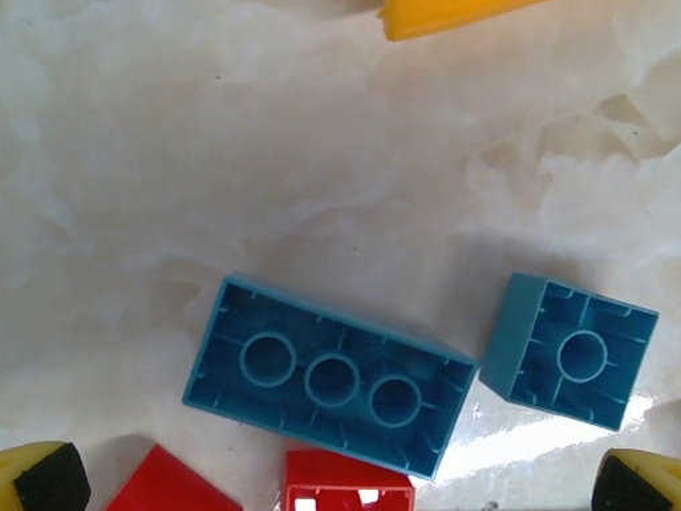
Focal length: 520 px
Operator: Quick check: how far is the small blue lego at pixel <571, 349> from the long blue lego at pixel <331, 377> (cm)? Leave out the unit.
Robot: 6.4
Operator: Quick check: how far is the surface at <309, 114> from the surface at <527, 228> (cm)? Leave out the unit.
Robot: 6.9
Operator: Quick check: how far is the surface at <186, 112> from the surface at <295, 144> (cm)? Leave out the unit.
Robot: 3.0
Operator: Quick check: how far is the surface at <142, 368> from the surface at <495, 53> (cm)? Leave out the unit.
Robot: 12.9
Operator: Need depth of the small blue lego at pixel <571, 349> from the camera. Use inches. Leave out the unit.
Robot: 5.4
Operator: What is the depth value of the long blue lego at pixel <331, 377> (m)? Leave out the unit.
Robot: 0.129
